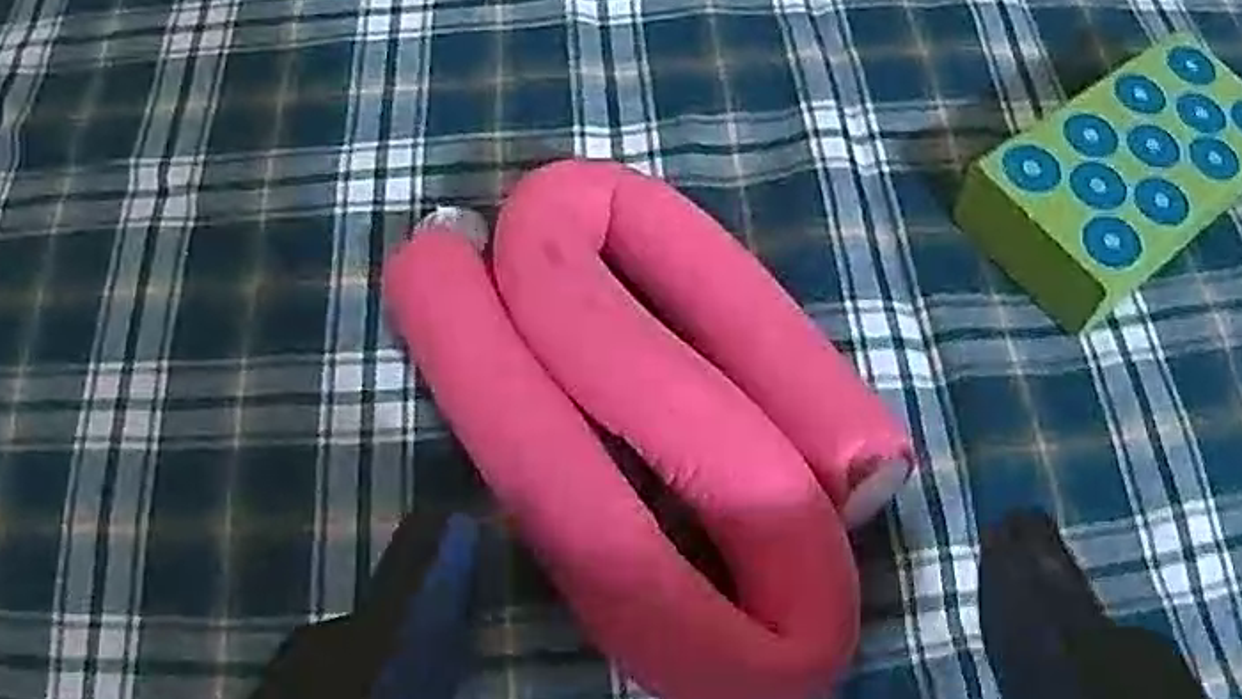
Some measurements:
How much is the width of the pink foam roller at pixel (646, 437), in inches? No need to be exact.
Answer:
A gripper closing on the pink foam roller at pixel (646, 437) needs an opening of about 2 in.
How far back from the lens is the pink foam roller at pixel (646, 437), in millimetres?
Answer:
The range from the camera to the pink foam roller at pixel (646, 437) is 128 mm.
